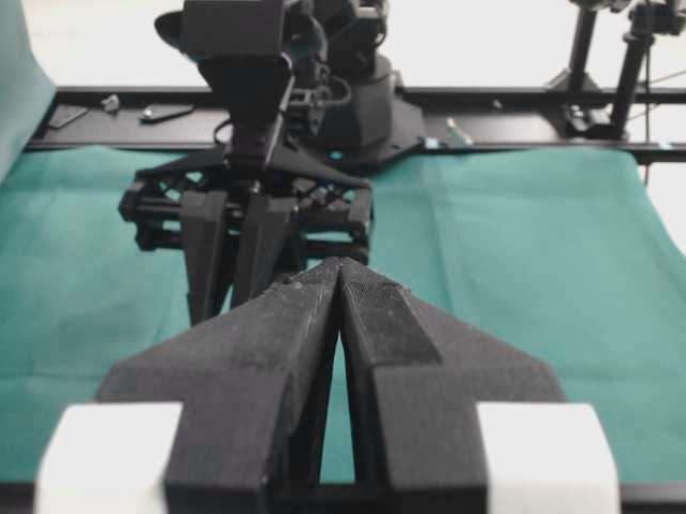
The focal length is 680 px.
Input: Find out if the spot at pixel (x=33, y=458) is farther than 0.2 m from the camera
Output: yes
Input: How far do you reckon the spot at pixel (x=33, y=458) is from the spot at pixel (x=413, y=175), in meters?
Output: About 0.404 m apart.
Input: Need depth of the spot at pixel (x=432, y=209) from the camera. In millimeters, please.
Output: Roughly 609 mm from the viewpoint.
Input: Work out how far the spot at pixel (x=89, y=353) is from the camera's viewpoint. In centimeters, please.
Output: 47.3 cm from the camera.
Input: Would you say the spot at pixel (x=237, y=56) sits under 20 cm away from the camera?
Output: no
